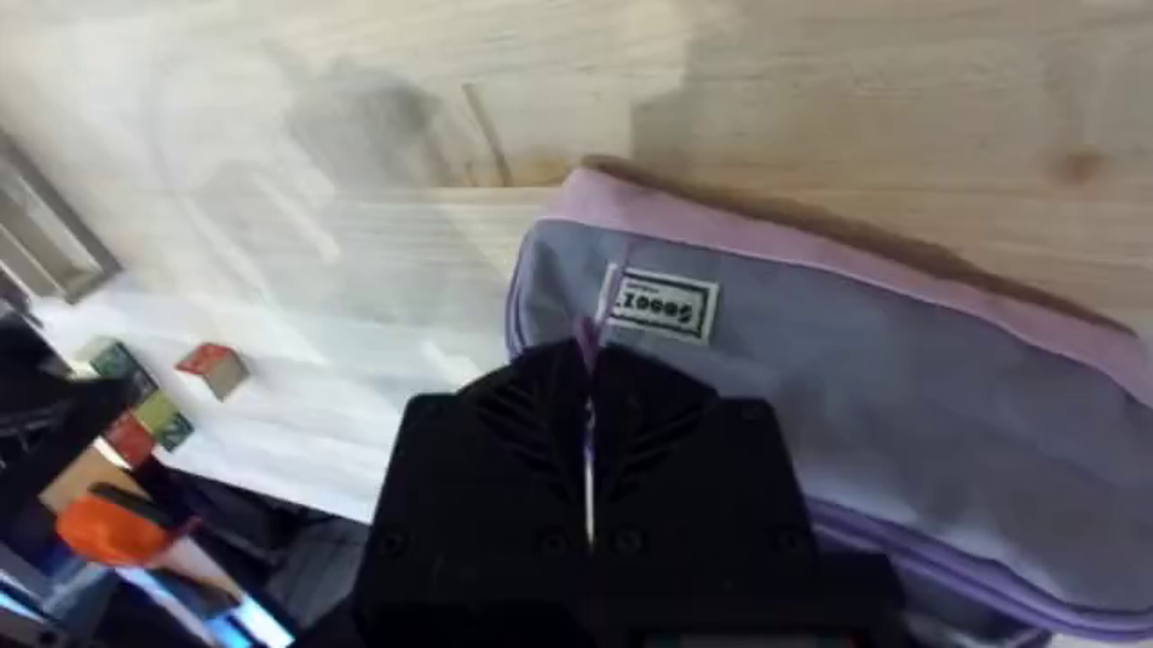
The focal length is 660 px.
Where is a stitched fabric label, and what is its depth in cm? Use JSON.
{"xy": [667, 303], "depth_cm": 22.3}
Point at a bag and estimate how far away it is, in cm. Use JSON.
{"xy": [962, 402], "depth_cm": 19.1}
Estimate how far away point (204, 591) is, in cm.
145.1
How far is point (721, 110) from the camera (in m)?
0.22
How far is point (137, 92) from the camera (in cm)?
33.4
